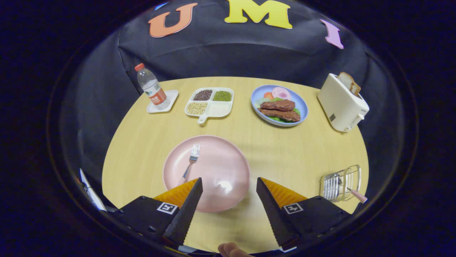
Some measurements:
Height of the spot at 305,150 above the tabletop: 0cm
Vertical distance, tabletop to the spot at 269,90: 2cm
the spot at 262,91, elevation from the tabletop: 2cm
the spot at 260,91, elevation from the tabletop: 2cm
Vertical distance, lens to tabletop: 28cm
